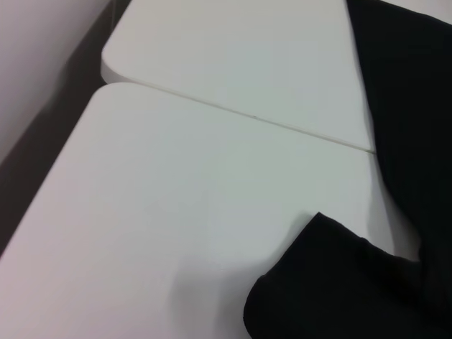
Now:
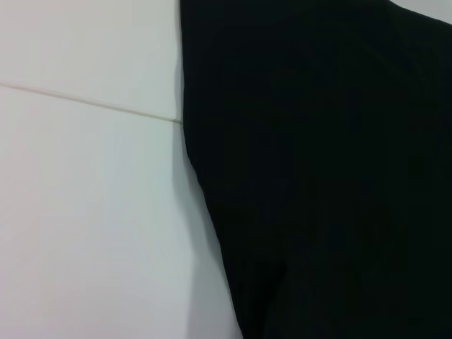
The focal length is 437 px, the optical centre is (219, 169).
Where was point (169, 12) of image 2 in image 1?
[351, 58]
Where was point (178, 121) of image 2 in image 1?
[372, 152]
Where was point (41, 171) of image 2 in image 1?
[278, 181]
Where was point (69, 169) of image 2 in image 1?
[297, 182]
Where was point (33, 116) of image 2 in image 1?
[266, 139]
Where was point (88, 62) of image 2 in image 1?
[297, 98]
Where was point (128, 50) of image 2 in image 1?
[324, 90]
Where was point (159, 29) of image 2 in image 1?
[345, 73]
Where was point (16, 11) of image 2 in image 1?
[240, 54]
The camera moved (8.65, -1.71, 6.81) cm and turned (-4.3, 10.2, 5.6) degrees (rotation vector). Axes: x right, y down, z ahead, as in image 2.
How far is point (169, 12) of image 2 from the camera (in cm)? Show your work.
Same point in image 1: (351, 58)
Lens distortion: small
Corrected for the turn = (351, 58) rotated by (4.3, -10.2, -5.6) degrees = (259, 18)
Disparity in x = 259 − 169 = 90 px
Pixels from centre = 259 − 219 = 40 px
Depth = (focal length × move right − pixels from centre × move ahead) / disparity = (437 × 8.65 − 40 × 6.81) / 90 = (3780.05 − 272.4) / 90 = 3507.65 / 90 = 39.0 cm
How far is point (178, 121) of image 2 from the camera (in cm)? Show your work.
Same point in image 1: (372, 152)
Lens distortion: small
Corrected for the turn = (372, 152) rotated by (4.3, -10.2, -5.6) degrees = (286, 110)
Disparity in x = 286 − 178 = 108 px
Pixels from centre = 286 − 219 = 67 px
Depth = (focal length × move right − pixels from centre × move ahead) / disparity = (437 × 8.65 − 67 × 6.81) / 108 = (3780.05 − 456.27) / 108 = 3323.78 / 108 = 30.8 cm
